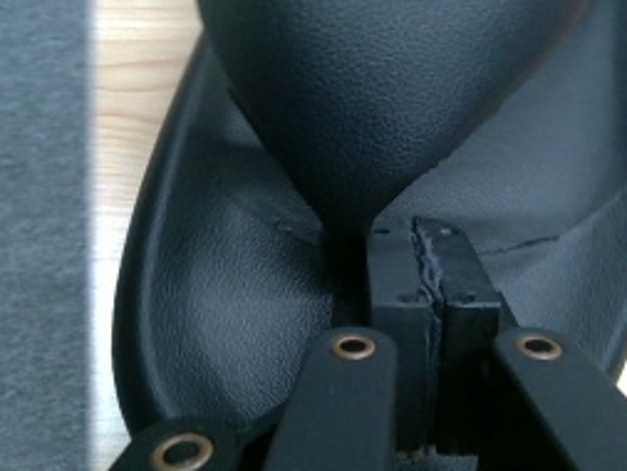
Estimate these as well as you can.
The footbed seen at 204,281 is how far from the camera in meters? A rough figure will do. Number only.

0.10

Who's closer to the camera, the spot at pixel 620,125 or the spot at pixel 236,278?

spot at pixel 236,278

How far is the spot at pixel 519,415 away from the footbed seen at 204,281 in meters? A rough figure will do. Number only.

0.06

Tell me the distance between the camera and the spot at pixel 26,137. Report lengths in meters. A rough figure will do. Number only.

0.83

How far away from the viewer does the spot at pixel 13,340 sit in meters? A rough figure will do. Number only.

0.73

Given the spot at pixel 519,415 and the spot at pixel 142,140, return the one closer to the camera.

spot at pixel 519,415

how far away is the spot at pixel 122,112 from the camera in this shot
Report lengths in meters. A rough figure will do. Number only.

0.13

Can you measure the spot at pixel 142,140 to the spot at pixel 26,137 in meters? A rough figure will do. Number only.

0.81

